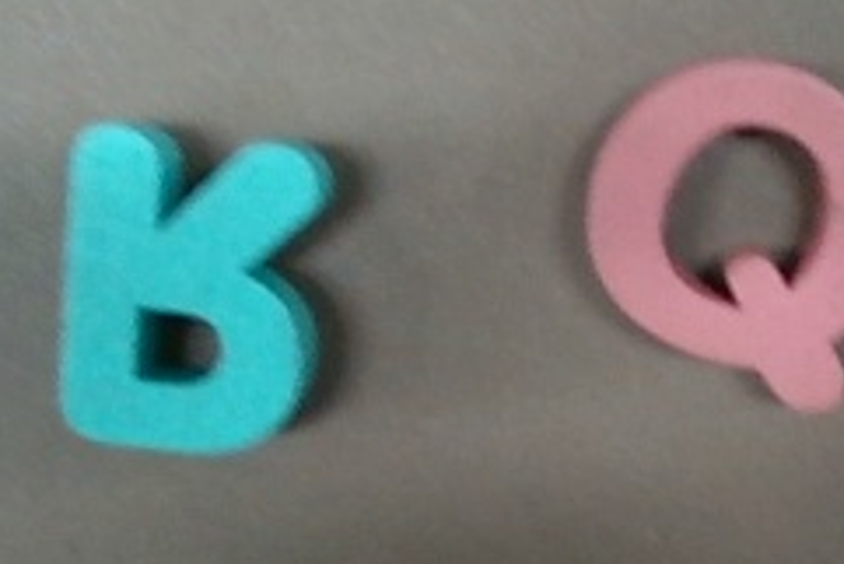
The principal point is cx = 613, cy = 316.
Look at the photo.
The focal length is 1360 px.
Query: Identify the teal letter and give its position relative to the camera as x, y, z in meters, using the axes x right, y down, z forward.
Result: (-0.043, -0.002, 0.139)
